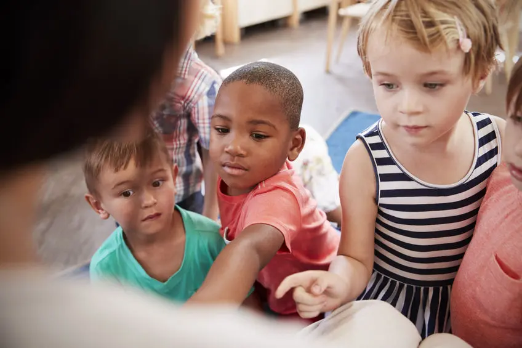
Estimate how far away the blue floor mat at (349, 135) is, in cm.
174.8
